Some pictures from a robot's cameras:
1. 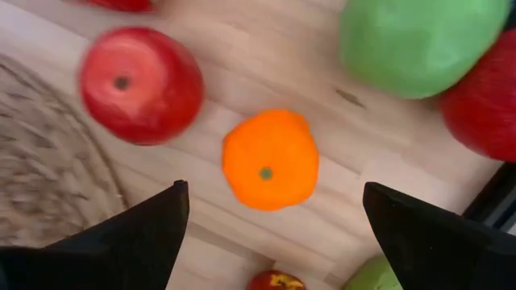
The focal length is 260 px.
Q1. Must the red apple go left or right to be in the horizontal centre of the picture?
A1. right

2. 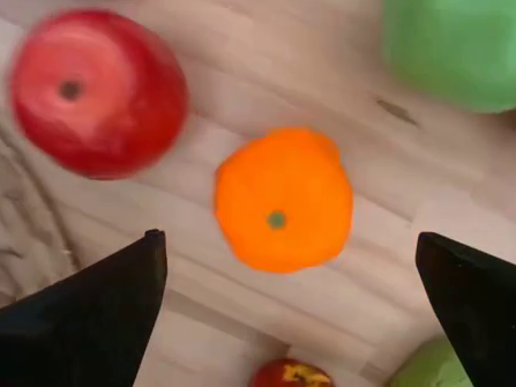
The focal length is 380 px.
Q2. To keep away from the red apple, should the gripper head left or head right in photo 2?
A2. right

